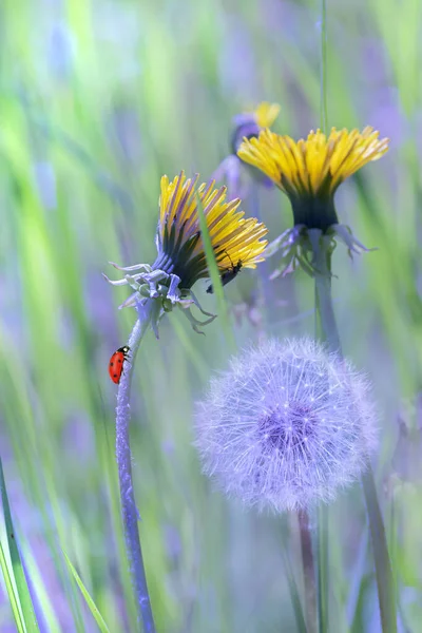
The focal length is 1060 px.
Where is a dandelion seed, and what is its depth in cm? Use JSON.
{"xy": [287, 425], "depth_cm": 26.7}
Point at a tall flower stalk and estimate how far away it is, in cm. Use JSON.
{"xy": [314, 257], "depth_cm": 29.4}
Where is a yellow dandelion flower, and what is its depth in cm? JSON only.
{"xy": [189, 246], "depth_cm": 25.7}
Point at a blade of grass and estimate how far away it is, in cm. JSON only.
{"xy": [214, 274], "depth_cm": 24.4}
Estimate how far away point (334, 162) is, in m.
0.281
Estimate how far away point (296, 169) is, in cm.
28.6
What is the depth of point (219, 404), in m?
0.273
